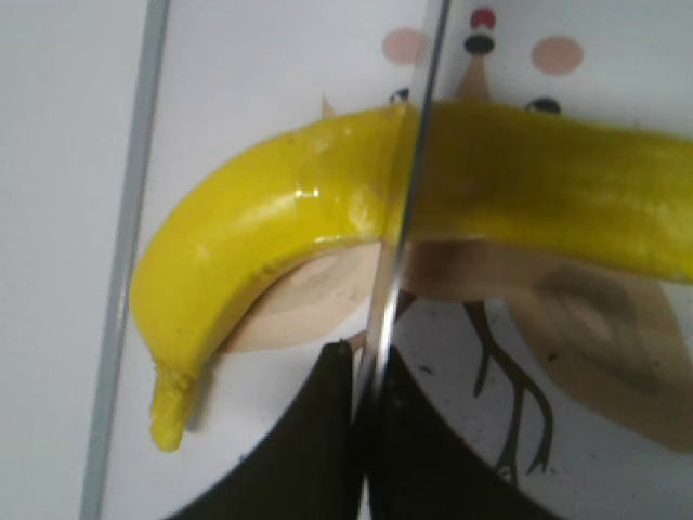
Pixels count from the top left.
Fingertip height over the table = 3 cm.
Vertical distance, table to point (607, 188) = 3 cm.
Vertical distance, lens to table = 15 cm.
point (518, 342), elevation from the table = 0 cm.
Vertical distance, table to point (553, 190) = 3 cm.
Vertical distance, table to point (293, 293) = 0 cm.
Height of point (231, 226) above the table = 3 cm.
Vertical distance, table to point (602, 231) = 3 cm.
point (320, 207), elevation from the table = 3 cm.
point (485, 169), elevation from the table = 3 cm.
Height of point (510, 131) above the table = 3 cm.
